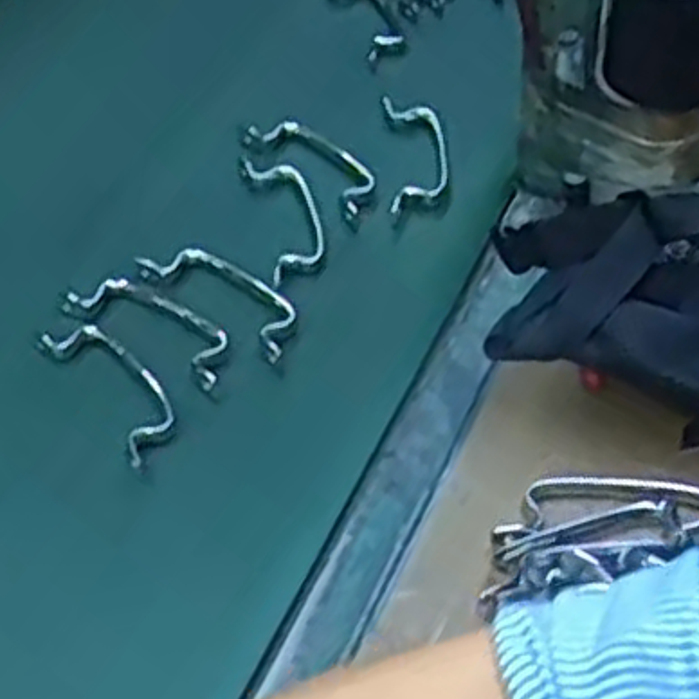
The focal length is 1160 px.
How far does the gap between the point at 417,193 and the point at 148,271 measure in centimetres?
18.4

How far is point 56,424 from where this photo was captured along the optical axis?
2.624 ft

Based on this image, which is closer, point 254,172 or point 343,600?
point 343,600

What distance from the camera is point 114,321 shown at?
27.66 inches

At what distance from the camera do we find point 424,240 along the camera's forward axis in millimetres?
776

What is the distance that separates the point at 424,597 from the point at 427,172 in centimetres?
31.8

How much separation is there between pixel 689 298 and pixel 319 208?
26.0cm

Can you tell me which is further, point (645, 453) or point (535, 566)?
point (645, 453)

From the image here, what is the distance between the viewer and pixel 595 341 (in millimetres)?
597

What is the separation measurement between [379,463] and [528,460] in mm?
85

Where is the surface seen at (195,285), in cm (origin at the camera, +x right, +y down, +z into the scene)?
(-9.6, -4.0, 72.1)

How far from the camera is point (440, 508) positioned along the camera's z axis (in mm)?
611

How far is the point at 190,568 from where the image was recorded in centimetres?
81.1

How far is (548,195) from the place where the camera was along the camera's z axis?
749mm

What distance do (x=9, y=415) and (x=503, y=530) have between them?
1.268 ft

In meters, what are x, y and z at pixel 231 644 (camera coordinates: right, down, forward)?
(-0.082, 0.205, 0.819)

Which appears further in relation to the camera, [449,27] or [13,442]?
[449,27]

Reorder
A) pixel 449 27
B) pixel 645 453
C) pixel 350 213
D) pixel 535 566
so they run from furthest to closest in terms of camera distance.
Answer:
pixel 449 27 → pixel 350 213 → pixel 645 453 → pixel 535 566

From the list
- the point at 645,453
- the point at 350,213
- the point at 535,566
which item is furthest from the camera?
the point at 350,213

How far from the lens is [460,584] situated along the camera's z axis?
22.70 inches

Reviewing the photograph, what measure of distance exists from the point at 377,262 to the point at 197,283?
4.74 inches

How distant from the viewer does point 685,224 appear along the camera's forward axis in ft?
1.980

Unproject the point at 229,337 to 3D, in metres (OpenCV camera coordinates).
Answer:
(-0.071, -0.007, 0.682)
